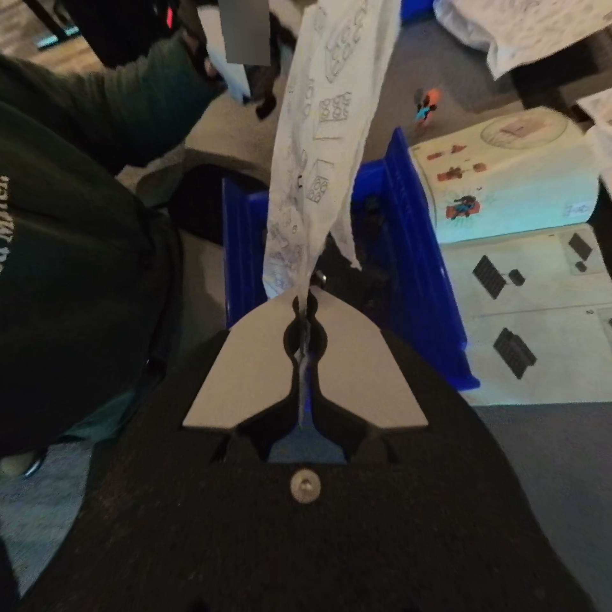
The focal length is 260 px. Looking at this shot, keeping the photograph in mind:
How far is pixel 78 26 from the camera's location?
2.867ft

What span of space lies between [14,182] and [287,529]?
39.6cm

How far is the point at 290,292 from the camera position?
0.119 meters

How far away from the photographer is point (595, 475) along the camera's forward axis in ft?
0.803

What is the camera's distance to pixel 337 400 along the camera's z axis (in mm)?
70

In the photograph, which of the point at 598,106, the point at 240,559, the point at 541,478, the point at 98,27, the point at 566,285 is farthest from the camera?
the point at 98,27

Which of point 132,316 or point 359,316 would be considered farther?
point 132,316

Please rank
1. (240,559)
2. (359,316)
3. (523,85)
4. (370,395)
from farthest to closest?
(523,85), (359,316), (370,395), (240,559)

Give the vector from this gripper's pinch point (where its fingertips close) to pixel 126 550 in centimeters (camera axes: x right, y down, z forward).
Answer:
(-2.9, 4.8, -10.2)

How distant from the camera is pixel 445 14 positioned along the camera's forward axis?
424 millimetres

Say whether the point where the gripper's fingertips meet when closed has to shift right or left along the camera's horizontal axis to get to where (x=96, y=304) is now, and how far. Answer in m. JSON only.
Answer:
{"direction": "left", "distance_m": 0.247}

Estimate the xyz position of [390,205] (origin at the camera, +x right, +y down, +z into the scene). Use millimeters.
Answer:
(111, -131, 336)

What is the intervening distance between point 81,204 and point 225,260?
194 mm

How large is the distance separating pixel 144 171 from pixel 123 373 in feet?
1.593

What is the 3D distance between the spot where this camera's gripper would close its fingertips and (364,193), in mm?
286

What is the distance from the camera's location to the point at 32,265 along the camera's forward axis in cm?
25.5

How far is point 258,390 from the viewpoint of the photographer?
0.073 metres

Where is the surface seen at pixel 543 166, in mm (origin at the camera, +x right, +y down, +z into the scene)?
(271, -159, 293)

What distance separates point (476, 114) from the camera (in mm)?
382

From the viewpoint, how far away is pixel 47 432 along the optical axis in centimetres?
27.2

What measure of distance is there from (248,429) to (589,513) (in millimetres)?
366

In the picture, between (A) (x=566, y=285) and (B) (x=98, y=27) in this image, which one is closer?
(A) (x=566, y=285)

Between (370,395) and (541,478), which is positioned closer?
(370,395)

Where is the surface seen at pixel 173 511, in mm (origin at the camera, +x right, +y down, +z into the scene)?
(-24, 37, 46)

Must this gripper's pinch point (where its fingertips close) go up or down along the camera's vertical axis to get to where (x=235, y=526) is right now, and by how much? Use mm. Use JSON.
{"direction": "down", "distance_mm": 47}

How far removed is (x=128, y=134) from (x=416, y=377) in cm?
52.3

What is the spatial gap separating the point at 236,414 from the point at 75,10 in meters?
1.465
